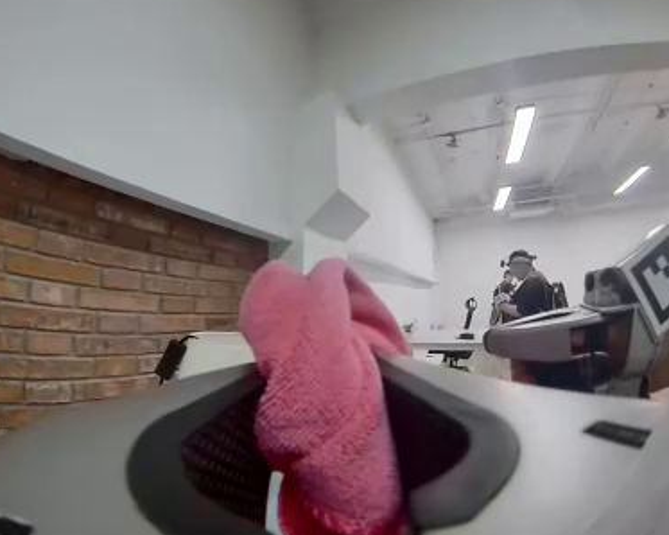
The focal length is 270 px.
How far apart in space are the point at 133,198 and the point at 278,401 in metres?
0.806

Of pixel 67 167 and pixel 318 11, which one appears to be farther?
pixel 318 11

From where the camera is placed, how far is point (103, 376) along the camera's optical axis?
21.40 inches

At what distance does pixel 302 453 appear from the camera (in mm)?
74

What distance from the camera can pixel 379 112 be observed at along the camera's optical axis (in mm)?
1277

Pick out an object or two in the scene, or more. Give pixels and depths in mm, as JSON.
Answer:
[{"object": "cloth", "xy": [329, 412], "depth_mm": 76}]

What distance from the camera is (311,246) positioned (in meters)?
1.140

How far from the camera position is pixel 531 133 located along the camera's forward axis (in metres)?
2.876

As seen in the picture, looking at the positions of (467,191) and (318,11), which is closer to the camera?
(318,11)

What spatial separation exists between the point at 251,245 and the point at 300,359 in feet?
3.471

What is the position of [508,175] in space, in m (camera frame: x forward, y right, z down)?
(4.035, 2.997, -1.476)

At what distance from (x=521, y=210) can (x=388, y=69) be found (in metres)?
5.502

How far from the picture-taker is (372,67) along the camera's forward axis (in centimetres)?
114.3

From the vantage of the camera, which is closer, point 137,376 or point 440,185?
point 137,376

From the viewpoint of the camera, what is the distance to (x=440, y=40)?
3.232 feet

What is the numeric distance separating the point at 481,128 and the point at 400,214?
1472mm

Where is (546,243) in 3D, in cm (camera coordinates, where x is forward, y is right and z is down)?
(503.2, 452.9, -37.3)

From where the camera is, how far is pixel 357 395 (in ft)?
0.265
